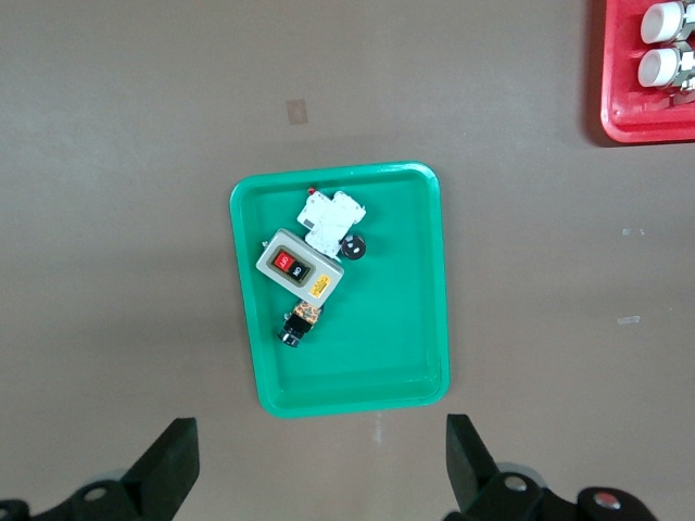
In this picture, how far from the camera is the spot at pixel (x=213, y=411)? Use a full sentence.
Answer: The camera sees the spot at pixel (x=213, y=411) at a depth of 612 mm.
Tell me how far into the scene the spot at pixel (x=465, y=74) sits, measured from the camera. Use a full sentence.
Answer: Along the camera's viewing axis, the spot at pixel (x=465, y=74) is 525 mm out.
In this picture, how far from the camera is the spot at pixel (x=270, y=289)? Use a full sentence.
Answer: From the viewpoint of this photo, the spot at pixel (x=270, y=289) is 570 mm away.
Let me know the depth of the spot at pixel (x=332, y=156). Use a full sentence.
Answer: The distance between the camera and the spot at pixel (x=332, y=156) comes out to 543 mm.
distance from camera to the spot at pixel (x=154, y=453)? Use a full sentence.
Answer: Along the camera's viewing axis, the spot at pixel (x=154, y=453) is 123 mm out.
